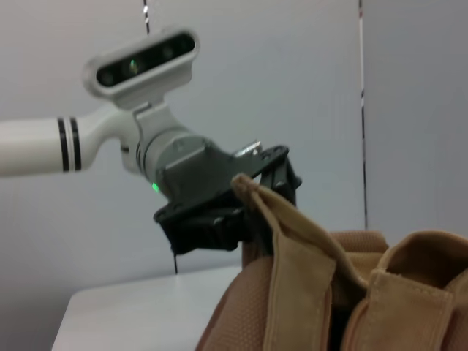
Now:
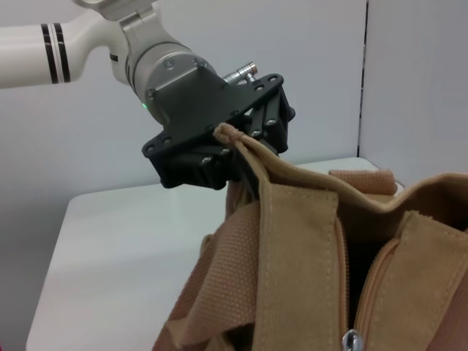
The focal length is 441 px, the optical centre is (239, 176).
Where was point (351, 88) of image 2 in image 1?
[353, 174]
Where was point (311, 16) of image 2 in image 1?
[309, 109]
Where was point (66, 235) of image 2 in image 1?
[66, 331]
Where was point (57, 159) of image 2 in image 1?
[61, 252]
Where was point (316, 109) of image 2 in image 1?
[321, 195]
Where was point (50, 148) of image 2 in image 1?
[55, 240]
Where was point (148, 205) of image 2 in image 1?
[153, 296]
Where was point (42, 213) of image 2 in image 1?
[41, 309]
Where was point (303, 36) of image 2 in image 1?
[304, 127]
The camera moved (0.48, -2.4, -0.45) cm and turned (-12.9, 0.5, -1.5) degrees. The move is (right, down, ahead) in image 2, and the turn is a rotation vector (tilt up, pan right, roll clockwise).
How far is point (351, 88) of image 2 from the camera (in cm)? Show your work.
In image 1: (353, 174)
Lens distortion: small
Without the rotation = (353, 174) rotated by (12.9, -0.5, 1.5) degrees = (353, 76)
Parallax in y = 76 - 88 = -12 px
Pixels from centre = 76 - 176 = -100 px
Depth = (focal length * move down - pixels from centre * move ahead) / parallax = (441 * (-2.4) - (-100) * (-0.45)) / (-12) = (-1058.4 - 45) / (-12) = -1103.4 / (-12) = 92.0 cm
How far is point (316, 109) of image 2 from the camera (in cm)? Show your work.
In image 1: (321, 195)
Lens distortion: small
Without the rotation = (321, 195) rotated by (12.9, -0.5, 1.5) degrees = (319, 97)
Parallax in y = 97 - 109 = -12 px
Pixels from centre = 97 - 176 = -79 px
Depth = (focal length * move down - pixels from centre * move ahead) / parallax = (441 * (-2.4) - (-79) * (-0.45)) / (-12) = (-1058.4 - 35.55) / (-12) = -1093.95 / (-12) = 91.2 cm
